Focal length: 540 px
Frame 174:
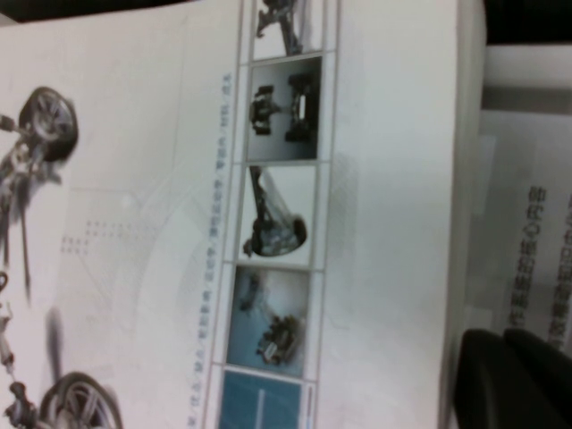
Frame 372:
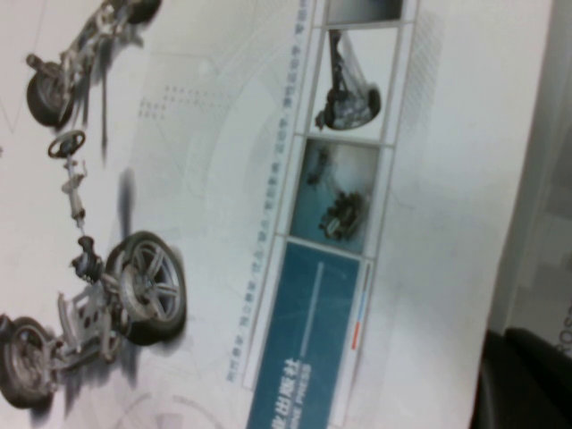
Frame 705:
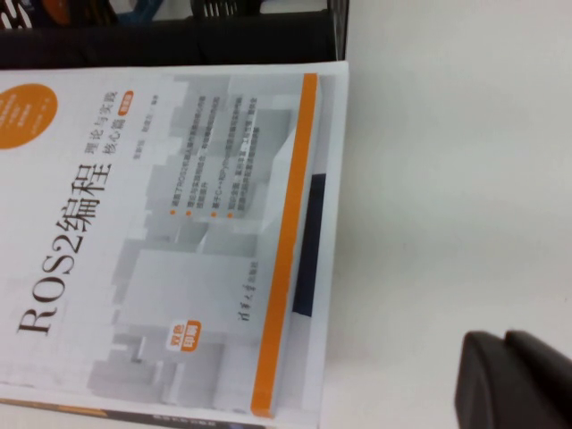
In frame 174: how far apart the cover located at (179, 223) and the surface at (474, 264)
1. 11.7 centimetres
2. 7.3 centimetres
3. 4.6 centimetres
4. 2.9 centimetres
2.
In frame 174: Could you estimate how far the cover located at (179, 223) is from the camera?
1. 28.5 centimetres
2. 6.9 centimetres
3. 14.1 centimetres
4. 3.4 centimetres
3.
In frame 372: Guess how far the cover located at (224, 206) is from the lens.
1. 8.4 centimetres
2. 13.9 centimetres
2.
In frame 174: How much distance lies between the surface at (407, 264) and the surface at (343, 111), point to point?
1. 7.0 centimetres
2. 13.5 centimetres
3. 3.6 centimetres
3.
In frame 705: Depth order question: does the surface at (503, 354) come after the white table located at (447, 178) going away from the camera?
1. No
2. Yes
1.
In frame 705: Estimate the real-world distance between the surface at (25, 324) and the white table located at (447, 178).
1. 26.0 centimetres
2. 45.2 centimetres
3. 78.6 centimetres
1.
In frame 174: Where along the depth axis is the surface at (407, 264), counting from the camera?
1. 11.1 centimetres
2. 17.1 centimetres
1.
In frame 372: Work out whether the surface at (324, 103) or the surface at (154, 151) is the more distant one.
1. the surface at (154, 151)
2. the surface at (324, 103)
1.
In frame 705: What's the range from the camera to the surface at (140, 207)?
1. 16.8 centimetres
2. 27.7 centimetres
2.
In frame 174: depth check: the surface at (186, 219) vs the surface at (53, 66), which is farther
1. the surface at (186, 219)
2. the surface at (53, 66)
2.
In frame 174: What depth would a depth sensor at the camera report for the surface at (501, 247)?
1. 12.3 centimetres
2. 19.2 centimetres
1.
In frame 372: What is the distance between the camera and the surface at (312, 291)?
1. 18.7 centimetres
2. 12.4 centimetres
2.
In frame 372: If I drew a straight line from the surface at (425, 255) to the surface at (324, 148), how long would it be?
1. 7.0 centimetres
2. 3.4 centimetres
2.
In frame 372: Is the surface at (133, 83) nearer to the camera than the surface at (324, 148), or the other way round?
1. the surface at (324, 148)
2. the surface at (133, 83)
1.
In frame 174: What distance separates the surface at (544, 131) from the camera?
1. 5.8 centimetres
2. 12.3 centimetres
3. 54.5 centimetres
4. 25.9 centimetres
2.
